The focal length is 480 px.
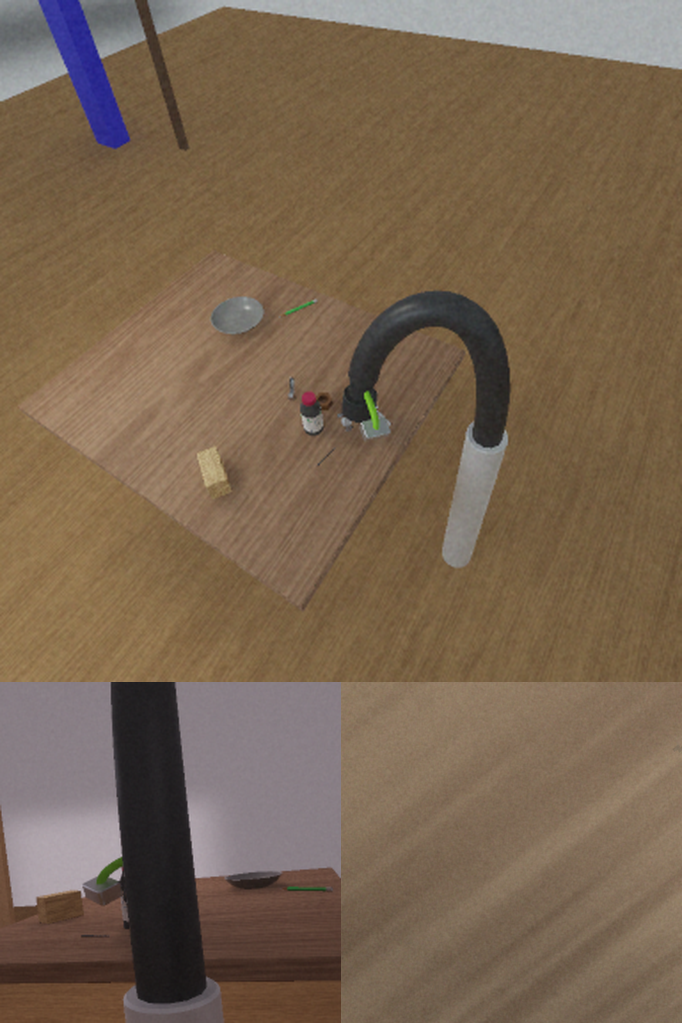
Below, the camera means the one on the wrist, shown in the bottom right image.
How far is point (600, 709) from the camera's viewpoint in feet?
0.262

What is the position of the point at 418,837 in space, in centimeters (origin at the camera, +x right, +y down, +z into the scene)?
(-1.5, -0.2, 7.9)

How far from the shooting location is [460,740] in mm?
77

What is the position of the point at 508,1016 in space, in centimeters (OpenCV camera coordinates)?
(-0.1, 3.1, 8.9)

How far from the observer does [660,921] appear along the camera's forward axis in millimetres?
91

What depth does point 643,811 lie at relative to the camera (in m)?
0.085

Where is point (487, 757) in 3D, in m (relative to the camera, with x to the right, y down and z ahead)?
(-0.004, -0.015, 0.078)

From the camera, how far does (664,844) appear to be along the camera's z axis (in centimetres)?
8.8

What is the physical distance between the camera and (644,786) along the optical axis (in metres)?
0.084

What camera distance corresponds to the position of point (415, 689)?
74 mm

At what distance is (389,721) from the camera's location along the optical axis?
0.074m

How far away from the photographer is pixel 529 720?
0.078m
